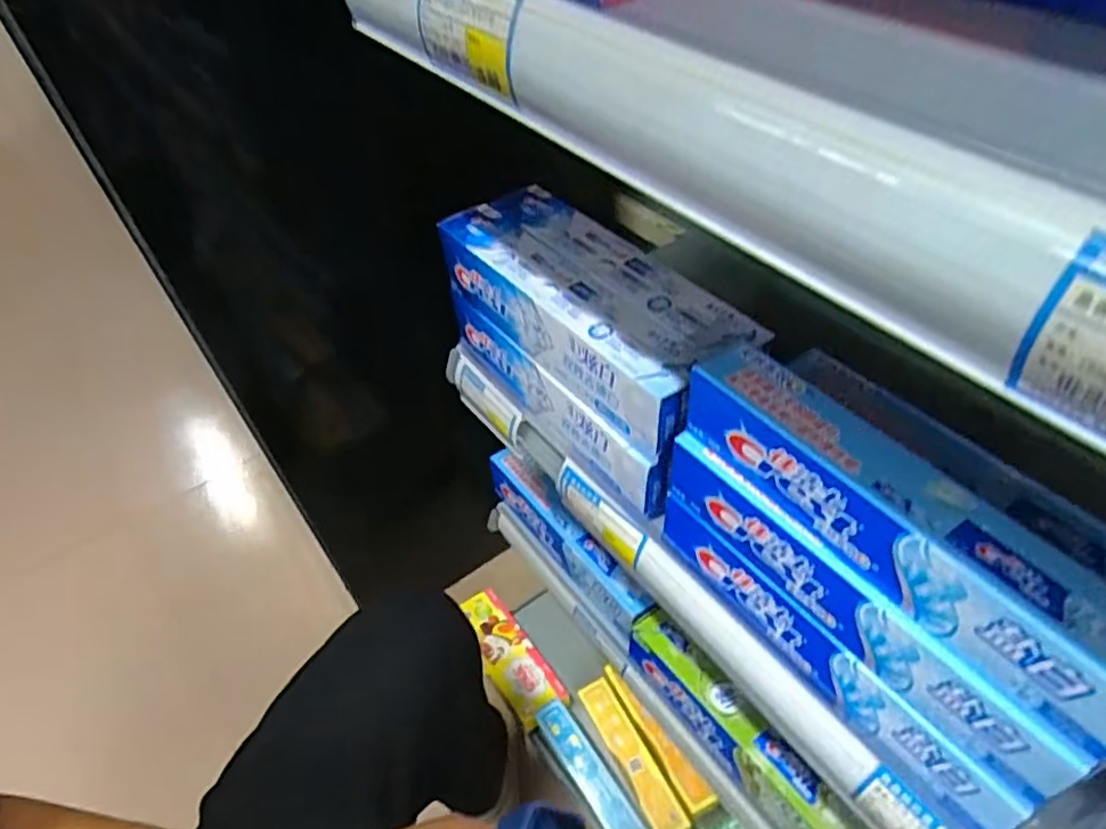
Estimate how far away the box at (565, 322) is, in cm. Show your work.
Opposite edges: (442, 221), (679, 426)
Actual size ≈ 18.6 cm
Size in the image = sqrt((679 - 442)^2 + (426 - 221)^2) = 313 px
Focal length ≈ 690 px
Depth = focal length * actual size / size in the image = 690 * 18.6 / 313 = 41.0 cm
